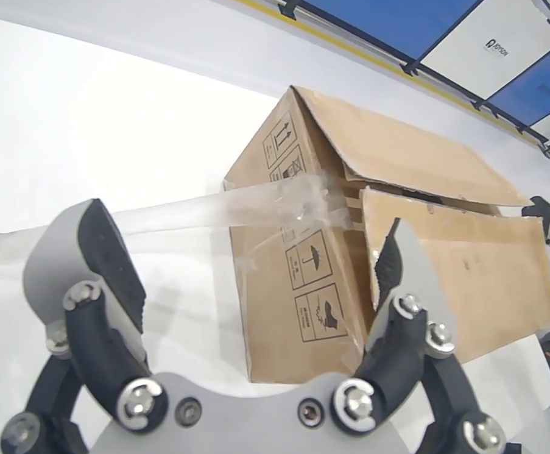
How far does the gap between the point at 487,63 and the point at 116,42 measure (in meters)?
3.471

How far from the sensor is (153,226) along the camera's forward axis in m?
0.213

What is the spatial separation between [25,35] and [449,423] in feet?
1.681

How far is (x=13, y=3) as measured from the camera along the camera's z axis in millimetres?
977

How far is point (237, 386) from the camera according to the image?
0.287m

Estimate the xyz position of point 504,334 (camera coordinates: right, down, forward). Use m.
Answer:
(0.191, 0.090, 0.254)

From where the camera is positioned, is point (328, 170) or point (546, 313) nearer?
point (328, 170)

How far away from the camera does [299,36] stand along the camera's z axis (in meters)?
2.060

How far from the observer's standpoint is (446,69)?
9.548 ft

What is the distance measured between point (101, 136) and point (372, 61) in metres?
2.776

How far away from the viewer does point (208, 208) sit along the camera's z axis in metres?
0.211

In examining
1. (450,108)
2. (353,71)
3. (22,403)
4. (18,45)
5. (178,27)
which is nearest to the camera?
(22,403)

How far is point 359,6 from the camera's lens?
2.162 metres

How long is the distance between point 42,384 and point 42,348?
20.0cm

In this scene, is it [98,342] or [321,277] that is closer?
[98,342]

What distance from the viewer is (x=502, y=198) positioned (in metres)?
0.313

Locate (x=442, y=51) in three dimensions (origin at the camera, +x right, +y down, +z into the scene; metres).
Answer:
(1.583, -1.657, 2.697)
